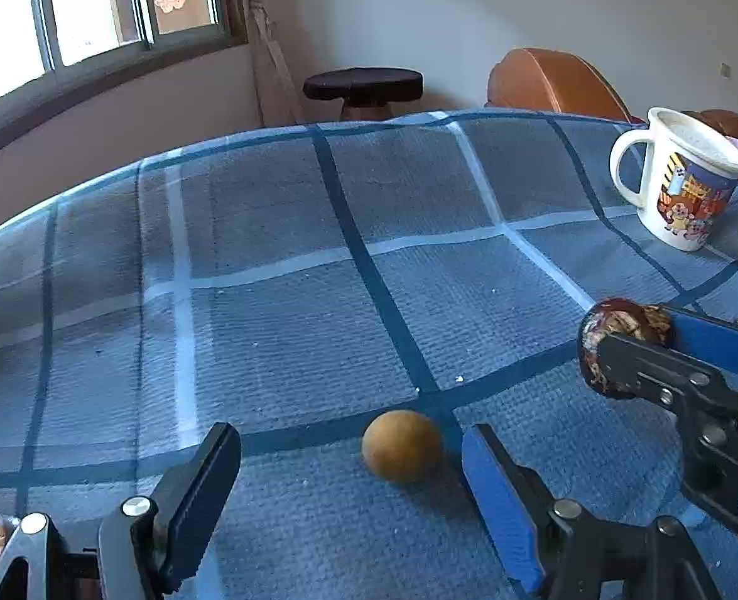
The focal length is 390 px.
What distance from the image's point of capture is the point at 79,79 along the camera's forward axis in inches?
34.64

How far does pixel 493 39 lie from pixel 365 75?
83.4 centimetres

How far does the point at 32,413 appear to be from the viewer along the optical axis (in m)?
0.15

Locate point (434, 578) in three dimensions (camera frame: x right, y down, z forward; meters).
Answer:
(0.023, 0.091, 0.102)

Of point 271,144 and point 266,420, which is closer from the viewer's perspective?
point 266,420

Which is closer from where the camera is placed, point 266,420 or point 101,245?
point 266,420

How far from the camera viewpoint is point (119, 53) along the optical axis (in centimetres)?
104.0

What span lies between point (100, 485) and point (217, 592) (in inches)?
2.95

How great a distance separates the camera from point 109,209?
21.7cm

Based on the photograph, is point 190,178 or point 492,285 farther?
point 190,178

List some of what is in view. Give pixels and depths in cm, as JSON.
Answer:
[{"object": "blue checked tablecloth", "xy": [281, 272], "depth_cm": 21.3}, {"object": "small round tan fruit", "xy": [401, 455], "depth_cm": 12.2}]

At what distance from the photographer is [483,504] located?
0.296 ft

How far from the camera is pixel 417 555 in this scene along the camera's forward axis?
10.9 centimetres

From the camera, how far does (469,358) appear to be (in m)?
0.17

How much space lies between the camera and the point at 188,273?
0.683ft

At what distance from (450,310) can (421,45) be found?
2.33 meters

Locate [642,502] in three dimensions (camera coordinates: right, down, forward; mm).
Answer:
(113, 79, 111)

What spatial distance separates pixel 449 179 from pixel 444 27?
7.271 feet
